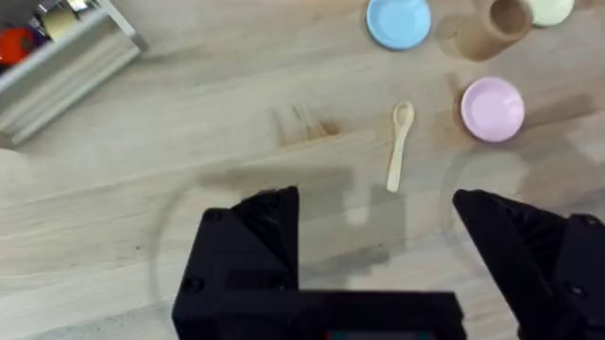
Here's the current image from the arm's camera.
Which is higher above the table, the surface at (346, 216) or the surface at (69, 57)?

surface at (69, 57)

